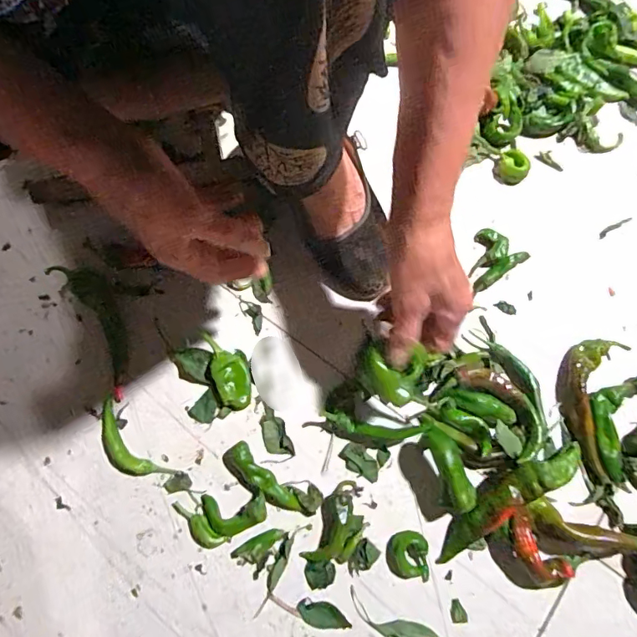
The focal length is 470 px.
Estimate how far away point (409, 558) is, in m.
0.425
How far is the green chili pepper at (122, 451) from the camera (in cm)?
45.5
